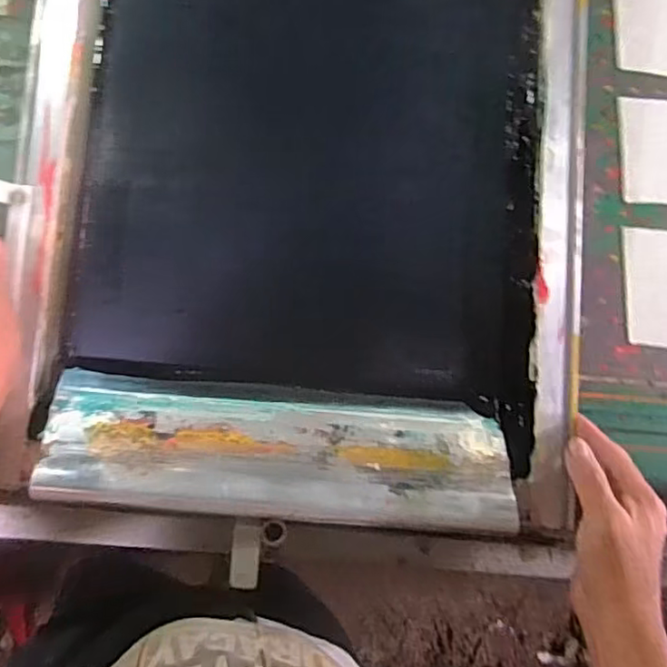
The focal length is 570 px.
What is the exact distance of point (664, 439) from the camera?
0.66 metres

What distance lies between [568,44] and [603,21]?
0.15m

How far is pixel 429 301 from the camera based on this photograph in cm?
58.0

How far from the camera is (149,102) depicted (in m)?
0.53

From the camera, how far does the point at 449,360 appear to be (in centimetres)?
57.8

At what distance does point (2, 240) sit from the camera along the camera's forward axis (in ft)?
1.55

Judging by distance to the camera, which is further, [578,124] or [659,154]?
[659,154]

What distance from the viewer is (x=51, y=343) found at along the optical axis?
52.0 cm

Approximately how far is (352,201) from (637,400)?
0.35 m

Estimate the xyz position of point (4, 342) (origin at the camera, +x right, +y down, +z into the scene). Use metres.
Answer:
(-0.281, 0.004, 0.460)

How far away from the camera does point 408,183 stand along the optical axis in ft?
1.86

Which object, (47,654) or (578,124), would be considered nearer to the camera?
(47,654)

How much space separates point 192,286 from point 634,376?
45.2cm

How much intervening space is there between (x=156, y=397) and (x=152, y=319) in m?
0.07

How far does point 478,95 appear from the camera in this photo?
573 mm

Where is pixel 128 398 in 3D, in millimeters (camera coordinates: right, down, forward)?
(-191, 54, 519)

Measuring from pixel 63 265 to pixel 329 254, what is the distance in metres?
0.26

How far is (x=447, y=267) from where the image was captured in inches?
22.85

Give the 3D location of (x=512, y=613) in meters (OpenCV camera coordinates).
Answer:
(0.410, 0.645, 1.574)

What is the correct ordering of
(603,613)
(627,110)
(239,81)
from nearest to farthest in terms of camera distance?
(603,613) < (239,81) < (627,110)

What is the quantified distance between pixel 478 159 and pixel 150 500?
0.44 m

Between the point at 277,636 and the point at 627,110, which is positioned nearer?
the point at 277,636

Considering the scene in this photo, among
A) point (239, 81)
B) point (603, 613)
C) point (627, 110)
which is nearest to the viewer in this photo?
point (603, 613)
